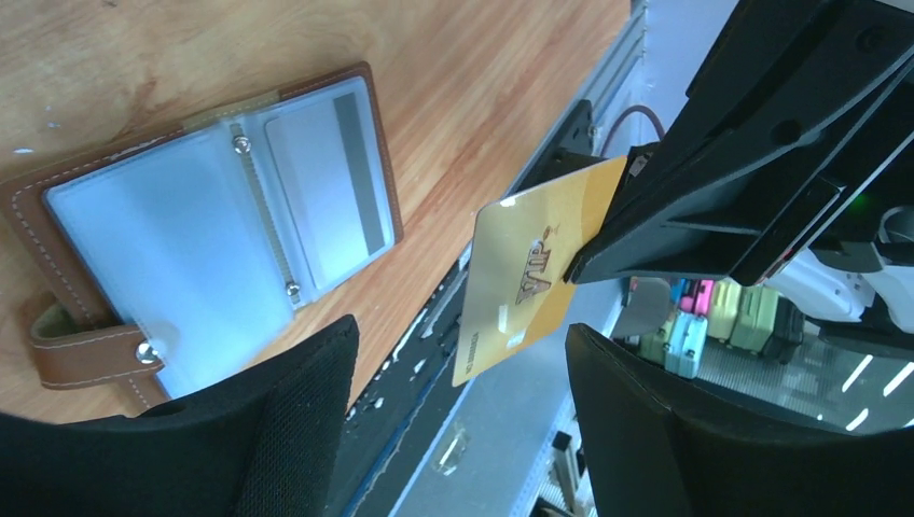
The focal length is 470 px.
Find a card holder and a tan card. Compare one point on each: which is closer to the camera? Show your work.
Card holder: pixel (198, 231), depth ≈ 17.3 cm
Tan card: pixel (538, 225), depth ≈ 13.7 cm
Depths: 13.7 < 17.3
Closer: tan card
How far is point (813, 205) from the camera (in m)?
0.167
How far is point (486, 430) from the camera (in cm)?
50.7
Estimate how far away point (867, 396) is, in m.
3.616
